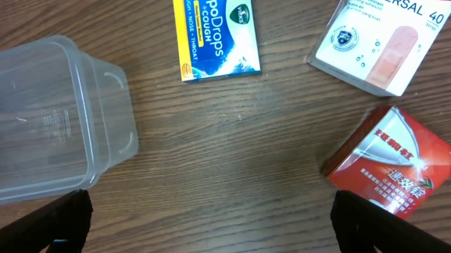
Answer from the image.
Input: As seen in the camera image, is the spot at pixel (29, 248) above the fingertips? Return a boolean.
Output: false
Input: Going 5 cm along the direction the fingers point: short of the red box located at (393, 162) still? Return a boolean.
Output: true
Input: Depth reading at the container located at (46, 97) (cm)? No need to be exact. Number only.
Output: 33
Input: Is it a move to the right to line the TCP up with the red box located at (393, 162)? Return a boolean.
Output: true
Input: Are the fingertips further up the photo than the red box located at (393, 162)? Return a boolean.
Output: false
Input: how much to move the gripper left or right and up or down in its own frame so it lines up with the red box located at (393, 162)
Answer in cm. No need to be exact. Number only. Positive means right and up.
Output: (16, -6)
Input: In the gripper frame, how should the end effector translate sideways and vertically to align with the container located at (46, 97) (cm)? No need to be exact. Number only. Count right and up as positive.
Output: (-21, -5)
